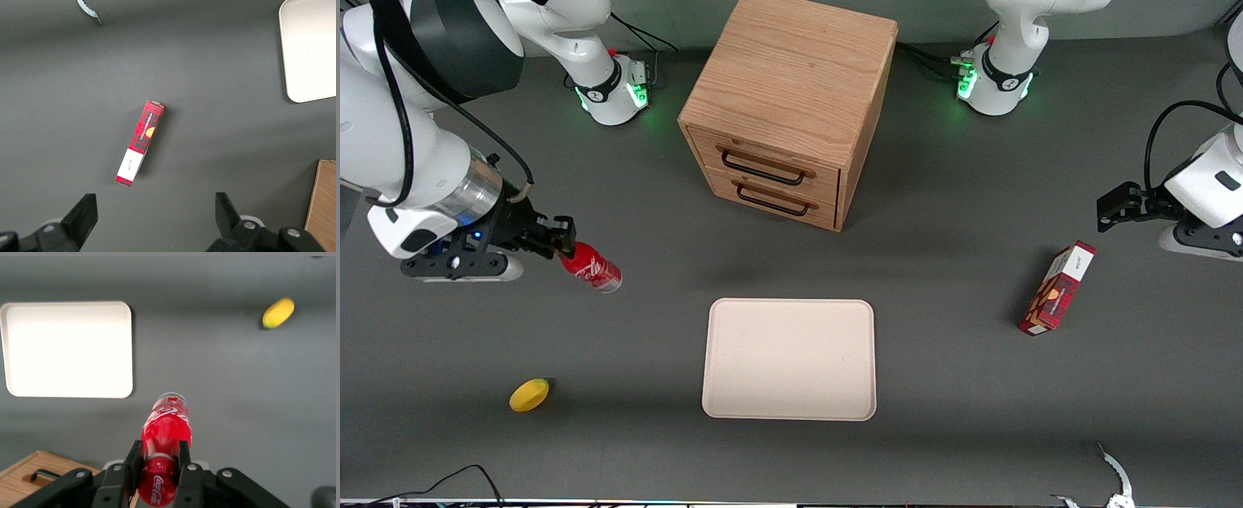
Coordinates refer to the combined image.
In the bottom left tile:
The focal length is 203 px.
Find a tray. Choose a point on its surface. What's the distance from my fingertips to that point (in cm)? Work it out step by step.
Where the fingertips would meet: at (157, 451), depth ≈ 15.5 cm
Tray: at (69, 350), depth ≈ 57.2 cm
Forward = object depth - fingertip depth = 57.2 - 15.5 = 41.7 cm
Right of the fingertips ≈ -27.8 cm
Down from the fingertips ≈ -14.5 cm
Straight-line distance = sqrt(forward^2 + right^2 + down^2) = sqrt(41.7^2 + (-27.8)^2 + (-14.5)^2) = 52.2 cm
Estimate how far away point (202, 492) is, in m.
0.082
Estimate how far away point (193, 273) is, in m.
0.540
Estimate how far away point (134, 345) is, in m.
0.565
